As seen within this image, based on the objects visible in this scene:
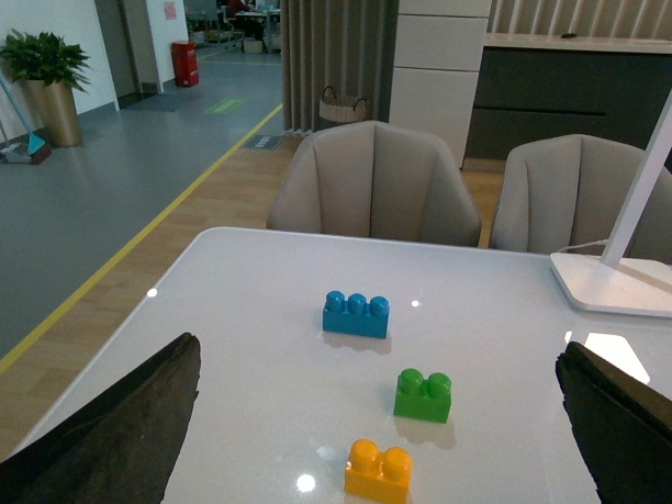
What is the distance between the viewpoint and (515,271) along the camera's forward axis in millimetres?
822

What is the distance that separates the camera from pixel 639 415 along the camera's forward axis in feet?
0.24

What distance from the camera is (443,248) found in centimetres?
89.0

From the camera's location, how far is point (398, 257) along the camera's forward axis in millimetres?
859

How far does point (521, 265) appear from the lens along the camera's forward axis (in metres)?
0.84

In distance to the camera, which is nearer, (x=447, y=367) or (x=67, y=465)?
(x=67, y=465)

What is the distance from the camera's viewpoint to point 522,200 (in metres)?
0.96

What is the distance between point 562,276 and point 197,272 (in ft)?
2.17

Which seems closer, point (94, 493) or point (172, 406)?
point (94, 493)

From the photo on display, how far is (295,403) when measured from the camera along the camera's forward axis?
0.54 meters

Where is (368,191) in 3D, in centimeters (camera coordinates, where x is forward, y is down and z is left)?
(100.6, -13.8, -7.4)

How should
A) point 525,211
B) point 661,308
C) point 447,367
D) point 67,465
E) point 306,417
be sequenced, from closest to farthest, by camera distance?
point 67,465 < point 306,417 < point 447,367 < point 661,308 < point 525,211

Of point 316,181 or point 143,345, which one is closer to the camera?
point 143,345

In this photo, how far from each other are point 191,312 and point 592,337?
24.74 inches

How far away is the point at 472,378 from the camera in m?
0.58

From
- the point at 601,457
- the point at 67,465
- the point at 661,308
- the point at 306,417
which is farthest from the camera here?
the point at 661,308

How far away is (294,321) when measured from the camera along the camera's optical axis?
680mm

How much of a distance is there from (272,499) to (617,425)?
16.85 inches

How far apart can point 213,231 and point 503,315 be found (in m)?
0.60

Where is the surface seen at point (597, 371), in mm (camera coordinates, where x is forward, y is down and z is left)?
(86, 24, -52)

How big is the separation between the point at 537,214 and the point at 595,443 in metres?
0.99

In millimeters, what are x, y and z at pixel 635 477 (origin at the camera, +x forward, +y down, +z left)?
(76, 40, -53)

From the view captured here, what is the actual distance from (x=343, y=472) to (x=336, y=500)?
0.03 metres
